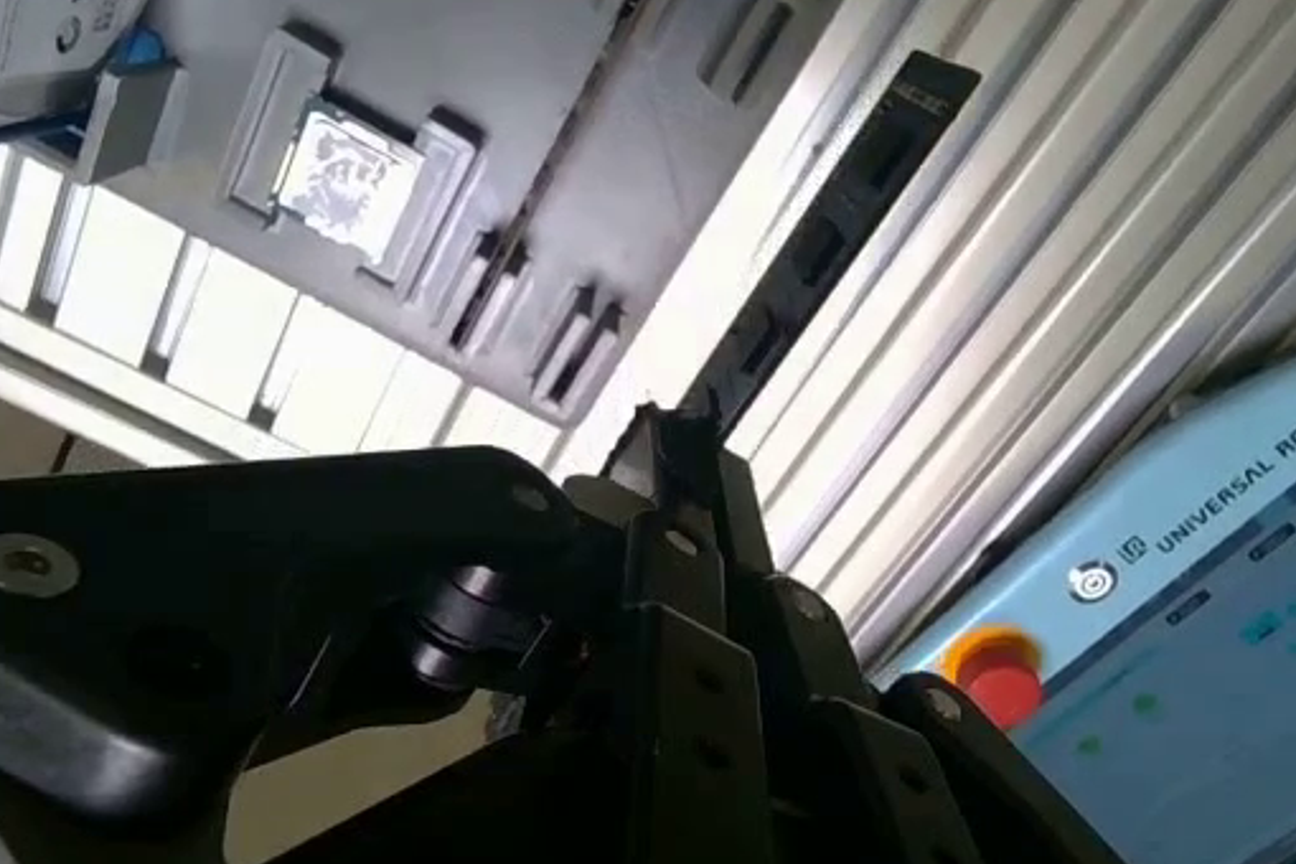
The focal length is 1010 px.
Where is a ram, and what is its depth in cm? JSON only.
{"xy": [862, 189], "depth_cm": 14.7}
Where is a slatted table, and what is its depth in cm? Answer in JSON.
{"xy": [1167, 204], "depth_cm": 32.4}
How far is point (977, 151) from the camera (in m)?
0.316
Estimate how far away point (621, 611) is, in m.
0.100
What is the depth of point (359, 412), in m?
0.362
